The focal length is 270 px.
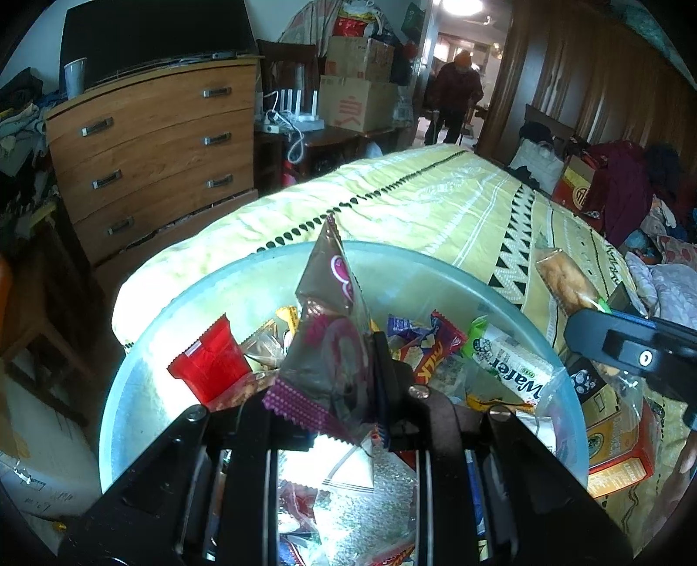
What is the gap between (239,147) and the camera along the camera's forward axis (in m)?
0.882

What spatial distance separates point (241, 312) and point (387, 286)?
12.7 cm

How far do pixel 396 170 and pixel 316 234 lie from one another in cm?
37.3

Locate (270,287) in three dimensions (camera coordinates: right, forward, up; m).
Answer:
(-0.060, 0.211, -0.008)

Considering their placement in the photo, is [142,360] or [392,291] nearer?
[142,360]

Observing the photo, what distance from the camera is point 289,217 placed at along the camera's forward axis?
42.8cm

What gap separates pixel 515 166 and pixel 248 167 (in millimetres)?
1598

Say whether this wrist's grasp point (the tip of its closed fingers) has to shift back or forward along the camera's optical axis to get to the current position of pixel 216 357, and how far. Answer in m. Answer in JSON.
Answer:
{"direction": "forward", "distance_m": 0.033}

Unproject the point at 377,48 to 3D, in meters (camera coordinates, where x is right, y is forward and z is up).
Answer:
(0.188, 1.101, 1.301)

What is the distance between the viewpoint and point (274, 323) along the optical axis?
8.57 inches

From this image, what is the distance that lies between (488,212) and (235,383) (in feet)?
2.257

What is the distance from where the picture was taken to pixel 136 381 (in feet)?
0.378

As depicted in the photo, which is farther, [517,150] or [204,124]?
[517,150]

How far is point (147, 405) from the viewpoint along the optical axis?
11.5cm

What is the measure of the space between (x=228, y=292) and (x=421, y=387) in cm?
15.7

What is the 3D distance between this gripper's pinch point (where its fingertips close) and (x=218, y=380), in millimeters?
101

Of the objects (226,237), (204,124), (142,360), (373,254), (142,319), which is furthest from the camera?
(204,124)

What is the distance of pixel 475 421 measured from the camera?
64 mm

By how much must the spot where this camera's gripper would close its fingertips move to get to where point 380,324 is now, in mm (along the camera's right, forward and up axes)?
(33, 105, -8)

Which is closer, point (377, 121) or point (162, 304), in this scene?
point (162, 304)

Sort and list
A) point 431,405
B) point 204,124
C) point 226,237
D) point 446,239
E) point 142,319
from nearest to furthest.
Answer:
point 431,405, point 142,319, point 226,237, point 446,239, point 204,124

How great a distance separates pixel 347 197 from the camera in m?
0.509

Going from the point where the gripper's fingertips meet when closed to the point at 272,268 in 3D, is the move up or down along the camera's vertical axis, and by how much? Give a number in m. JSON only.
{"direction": "up", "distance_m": 0.042}

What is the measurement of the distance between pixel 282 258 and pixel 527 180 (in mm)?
1680

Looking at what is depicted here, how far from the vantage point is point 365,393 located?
0.250 ft

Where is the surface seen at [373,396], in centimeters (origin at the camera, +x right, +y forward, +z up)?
(1.0, 8.0, -3.9)

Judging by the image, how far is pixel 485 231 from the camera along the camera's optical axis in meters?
0.540
